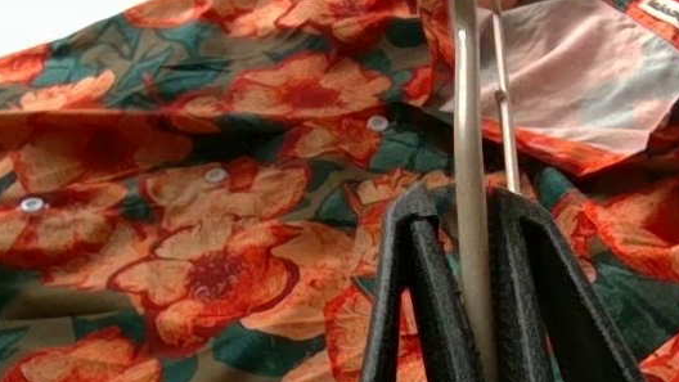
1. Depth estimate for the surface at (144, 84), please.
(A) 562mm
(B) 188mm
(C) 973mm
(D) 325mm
A
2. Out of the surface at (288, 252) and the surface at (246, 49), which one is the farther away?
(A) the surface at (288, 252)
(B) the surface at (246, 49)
B
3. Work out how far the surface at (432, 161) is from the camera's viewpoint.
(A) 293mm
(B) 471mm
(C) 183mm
B
